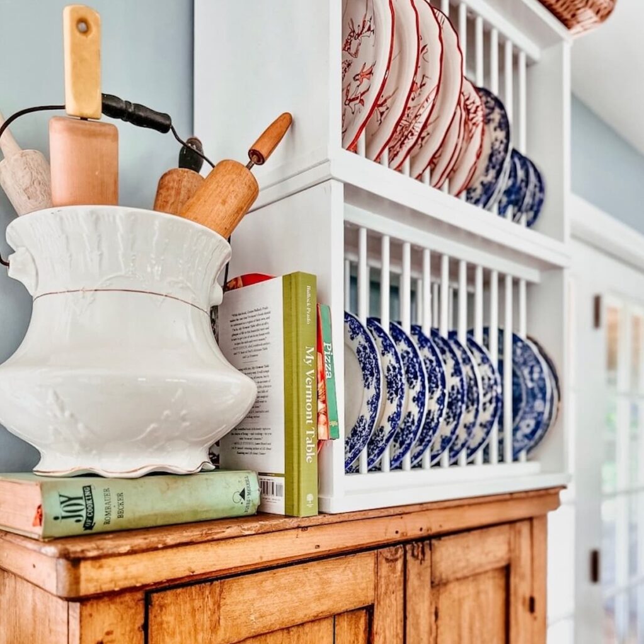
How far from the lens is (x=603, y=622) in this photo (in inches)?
84.1

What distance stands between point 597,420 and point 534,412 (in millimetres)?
983

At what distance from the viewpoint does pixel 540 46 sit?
1.39 m

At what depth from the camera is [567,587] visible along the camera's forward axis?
2014 mm

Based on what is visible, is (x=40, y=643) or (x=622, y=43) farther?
(x=622, y=43)

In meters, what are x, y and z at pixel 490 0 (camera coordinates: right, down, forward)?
(0.30, -0.57, 1.25)

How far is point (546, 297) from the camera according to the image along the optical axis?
1366mm

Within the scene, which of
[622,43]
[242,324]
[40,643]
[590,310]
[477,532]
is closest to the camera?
[40,643]

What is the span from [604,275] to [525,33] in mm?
1123

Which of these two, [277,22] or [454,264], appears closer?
[277,22]

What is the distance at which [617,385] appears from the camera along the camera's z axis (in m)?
2.34

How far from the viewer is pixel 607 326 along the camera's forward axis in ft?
7.49

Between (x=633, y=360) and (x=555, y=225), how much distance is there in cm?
133

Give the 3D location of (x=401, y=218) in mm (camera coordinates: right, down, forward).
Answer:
(117, -153, 1051)

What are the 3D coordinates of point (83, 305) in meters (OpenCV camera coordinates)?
(-0.25, -0.02, 0.74)

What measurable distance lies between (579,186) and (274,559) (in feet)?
5.39

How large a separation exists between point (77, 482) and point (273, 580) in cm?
26

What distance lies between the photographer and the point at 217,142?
109 centimetres

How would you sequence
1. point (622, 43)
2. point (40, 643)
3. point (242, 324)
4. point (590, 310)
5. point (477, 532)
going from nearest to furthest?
point (40, 643)
point (242, 324)
point (477, 532)
point (622, 43)
point (590, 310)

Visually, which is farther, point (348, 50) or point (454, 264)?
point (454, 264)

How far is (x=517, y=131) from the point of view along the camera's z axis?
142 centimetres

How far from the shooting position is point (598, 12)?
1.34 meters

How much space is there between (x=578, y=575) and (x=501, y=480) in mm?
1099
